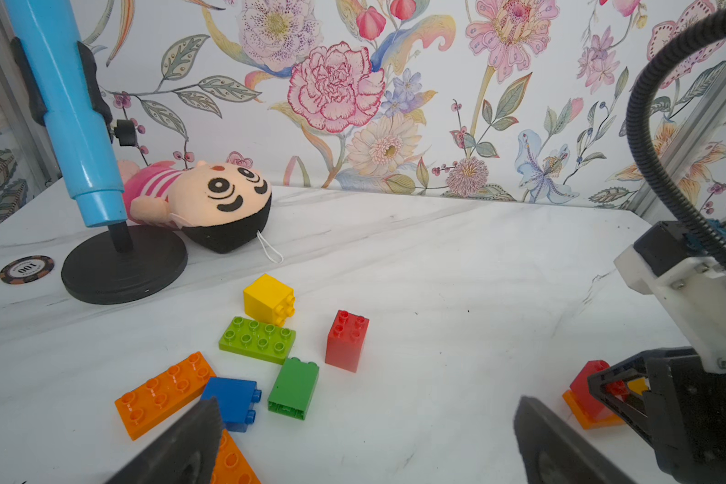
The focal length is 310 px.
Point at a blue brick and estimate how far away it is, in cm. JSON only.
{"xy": [237, 393], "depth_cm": 24.2}
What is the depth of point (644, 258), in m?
0.210
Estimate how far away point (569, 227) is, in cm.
60.1
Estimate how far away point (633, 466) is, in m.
0.264
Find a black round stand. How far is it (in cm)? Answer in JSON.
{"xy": [128, 262], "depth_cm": 32.5}
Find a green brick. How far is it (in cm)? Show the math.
Pixel: (252, 338)
Edge pixels: (225, 331), (290, 348)
Size in pixels = √((290 − 225)² + (348 − 331)²) = 67 px
Actual size ≈ 6.3 cm
Distance from the camera = focal length × actual size ÷ size in pixels = 310 × 6.3 ÷ 67 = 29.1 cm
